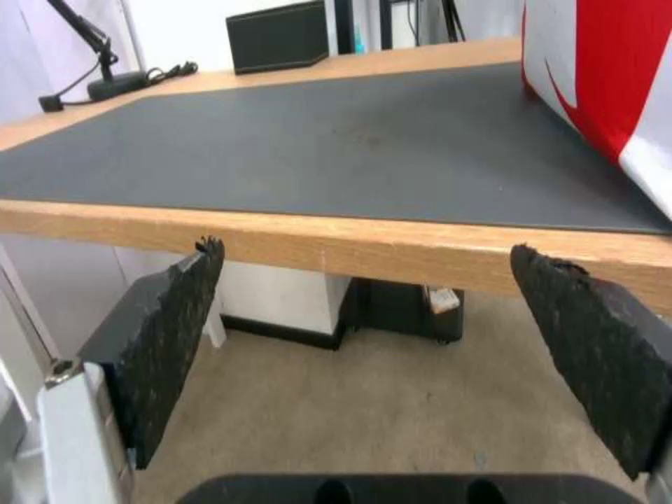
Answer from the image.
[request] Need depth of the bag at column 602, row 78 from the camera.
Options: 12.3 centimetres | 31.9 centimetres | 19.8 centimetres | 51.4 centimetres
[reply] 19.8 centimetres
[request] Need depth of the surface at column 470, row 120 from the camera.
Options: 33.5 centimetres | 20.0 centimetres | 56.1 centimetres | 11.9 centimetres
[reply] 33.5 centimetres
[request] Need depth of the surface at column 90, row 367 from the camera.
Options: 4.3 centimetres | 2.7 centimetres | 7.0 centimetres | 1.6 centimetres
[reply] 7.0 centimetres
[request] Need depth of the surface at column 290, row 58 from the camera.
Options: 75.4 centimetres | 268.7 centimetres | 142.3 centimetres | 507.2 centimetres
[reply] 75.4 centimetres
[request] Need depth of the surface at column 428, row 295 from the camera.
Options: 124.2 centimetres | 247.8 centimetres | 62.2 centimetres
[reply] 124.2 centimetres
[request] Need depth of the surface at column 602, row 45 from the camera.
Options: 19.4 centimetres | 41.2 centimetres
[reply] 19.4 centimetres
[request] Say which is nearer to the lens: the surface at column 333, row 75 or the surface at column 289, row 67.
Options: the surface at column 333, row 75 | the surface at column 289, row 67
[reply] the surface at column 333, row 75
